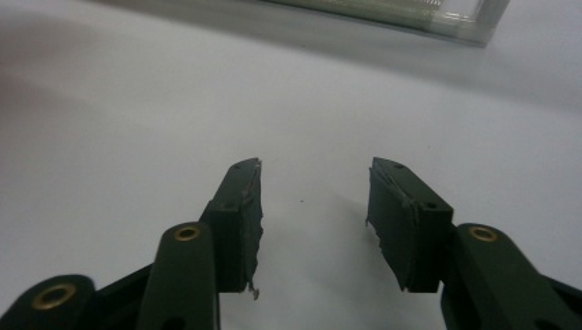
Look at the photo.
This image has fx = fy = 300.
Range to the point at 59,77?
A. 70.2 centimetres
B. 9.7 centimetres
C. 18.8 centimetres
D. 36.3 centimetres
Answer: C
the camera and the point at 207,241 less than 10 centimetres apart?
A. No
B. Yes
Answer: B
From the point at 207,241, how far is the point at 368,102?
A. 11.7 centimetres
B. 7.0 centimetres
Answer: A
